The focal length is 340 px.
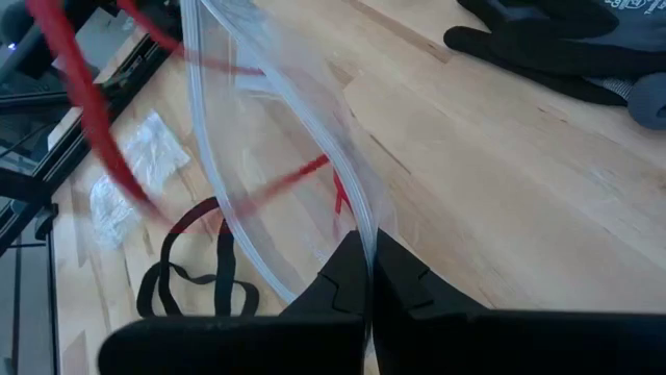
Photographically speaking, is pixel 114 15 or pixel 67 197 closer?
pixel 114 15

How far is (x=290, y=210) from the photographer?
29.4cm

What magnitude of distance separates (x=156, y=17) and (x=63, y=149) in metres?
0.289

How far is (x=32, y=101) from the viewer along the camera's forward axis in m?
0.476

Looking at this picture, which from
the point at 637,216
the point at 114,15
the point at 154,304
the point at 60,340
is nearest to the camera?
the point at 637,216

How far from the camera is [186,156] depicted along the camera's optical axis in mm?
413

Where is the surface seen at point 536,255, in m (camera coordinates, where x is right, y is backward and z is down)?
(0.121, -0.198, 0.040)

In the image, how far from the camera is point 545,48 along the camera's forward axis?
0.732 feet

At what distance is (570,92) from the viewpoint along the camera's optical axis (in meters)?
0.215

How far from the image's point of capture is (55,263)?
492 mm

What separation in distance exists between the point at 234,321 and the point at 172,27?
0.591 m

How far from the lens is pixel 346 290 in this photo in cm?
6.5

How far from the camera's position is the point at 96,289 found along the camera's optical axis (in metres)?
0.416

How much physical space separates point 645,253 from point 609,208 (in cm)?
2.7

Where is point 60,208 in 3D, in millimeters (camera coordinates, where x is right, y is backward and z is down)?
(-439, -545, 35)

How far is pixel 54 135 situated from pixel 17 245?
0.703 ft

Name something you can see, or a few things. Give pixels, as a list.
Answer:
- clear plastic bag [273, 155]

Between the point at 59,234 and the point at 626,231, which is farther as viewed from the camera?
the point at 59,234
